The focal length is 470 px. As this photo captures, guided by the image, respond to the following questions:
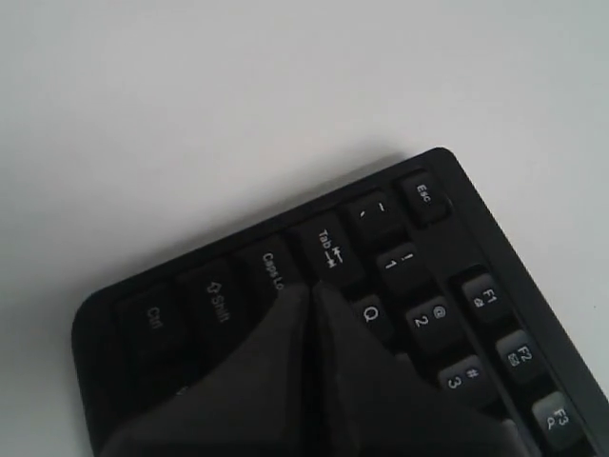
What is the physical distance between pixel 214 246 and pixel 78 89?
86 mm

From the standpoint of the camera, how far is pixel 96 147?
0.174 m

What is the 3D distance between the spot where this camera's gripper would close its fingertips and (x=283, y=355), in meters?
0.042

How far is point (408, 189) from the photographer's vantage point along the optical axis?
160 mm

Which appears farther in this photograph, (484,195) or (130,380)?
(484,195)

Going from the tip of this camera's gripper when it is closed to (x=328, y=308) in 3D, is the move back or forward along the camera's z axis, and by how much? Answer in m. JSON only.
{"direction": "back", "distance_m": 0.022}

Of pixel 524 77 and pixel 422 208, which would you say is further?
pixel 524 77

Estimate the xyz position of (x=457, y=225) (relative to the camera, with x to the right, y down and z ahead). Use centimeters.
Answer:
(5.2, 0.5, 15.9)

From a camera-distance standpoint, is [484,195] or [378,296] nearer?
[378,296]

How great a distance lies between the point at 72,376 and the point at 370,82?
6.07 inches

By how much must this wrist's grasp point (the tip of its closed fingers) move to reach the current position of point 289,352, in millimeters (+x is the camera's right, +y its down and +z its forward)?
(-4, -9, -39)

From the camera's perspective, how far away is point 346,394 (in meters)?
0.066

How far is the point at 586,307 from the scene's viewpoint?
0.175m

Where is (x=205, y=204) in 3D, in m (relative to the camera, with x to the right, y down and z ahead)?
(-0.036, -0.002, 0.171)

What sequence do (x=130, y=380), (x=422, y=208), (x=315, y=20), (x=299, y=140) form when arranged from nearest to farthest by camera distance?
(x=130, y=380) → (x=422, y=208) → (x=299, y=140) → (x=315, y=20)

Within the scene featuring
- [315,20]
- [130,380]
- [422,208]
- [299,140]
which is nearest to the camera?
[130,380]

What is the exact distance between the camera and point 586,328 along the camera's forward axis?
0.173 metres

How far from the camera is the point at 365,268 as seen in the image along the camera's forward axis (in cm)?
15.0

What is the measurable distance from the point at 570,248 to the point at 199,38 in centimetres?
17.0

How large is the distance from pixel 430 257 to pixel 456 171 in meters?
0.035

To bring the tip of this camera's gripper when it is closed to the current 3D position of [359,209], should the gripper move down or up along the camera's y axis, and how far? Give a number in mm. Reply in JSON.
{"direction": "up", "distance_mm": 33}

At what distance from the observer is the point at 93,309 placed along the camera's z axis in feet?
0.471

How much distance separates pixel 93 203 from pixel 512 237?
15.6 cm

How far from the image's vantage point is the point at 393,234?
0.154 m

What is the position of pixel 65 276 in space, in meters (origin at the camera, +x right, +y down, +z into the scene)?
(-0.079, 0.022, 0.157)

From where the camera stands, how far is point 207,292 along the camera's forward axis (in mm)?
143

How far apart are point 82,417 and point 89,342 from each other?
2.4cm
